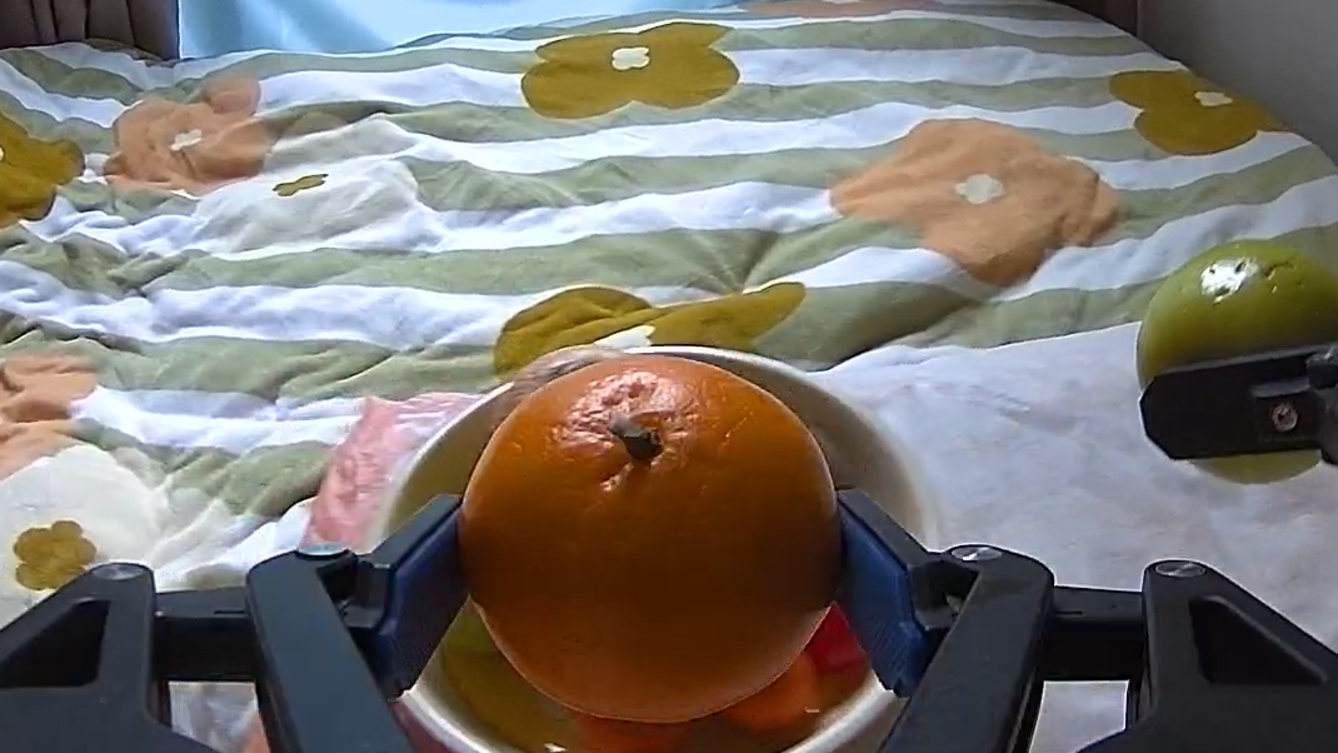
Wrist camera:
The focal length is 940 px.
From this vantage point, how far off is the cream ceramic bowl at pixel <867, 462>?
33.7 cm
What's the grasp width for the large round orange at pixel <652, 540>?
5.3 cm
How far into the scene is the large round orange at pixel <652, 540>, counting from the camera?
11.7 cm
